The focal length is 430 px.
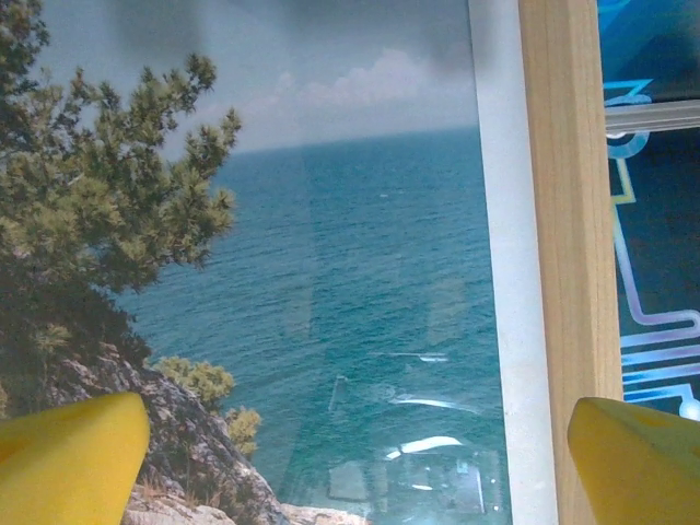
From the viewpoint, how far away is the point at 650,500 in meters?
0.069

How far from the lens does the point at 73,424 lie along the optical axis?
0.074 metres

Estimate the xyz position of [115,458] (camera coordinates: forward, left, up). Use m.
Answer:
(0.083, 0.046, -0.039)

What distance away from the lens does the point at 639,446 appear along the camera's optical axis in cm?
7.1

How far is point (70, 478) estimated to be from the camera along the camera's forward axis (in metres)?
0.071

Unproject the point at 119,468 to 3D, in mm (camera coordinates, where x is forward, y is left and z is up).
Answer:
(84, 46, -41)

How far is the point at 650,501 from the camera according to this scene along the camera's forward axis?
2.71 inches

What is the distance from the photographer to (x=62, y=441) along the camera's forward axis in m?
0.070

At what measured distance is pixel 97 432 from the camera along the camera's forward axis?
78 millimetres

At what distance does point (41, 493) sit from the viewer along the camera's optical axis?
0.064 metres

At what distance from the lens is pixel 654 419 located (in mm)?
77
